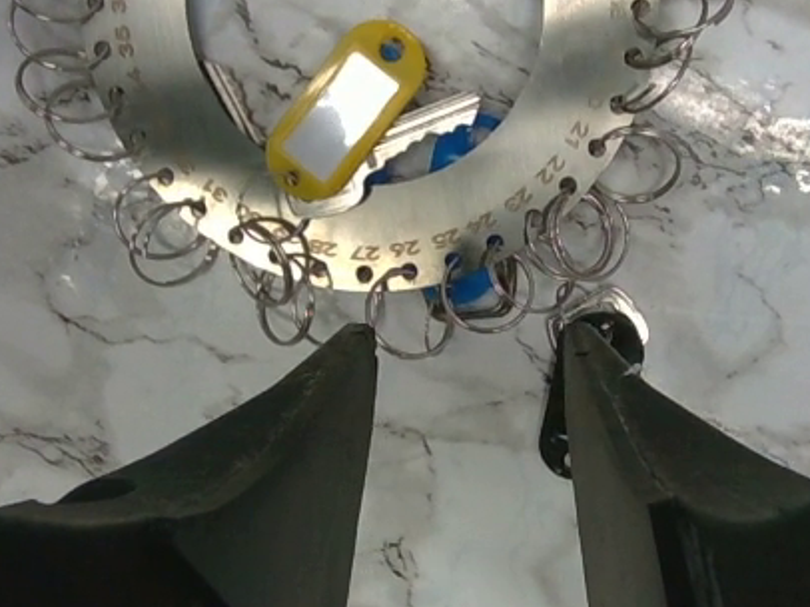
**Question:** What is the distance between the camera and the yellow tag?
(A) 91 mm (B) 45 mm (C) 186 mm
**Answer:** (C) 186 mm

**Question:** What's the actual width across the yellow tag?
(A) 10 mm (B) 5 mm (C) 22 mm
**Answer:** (C) 22 mm

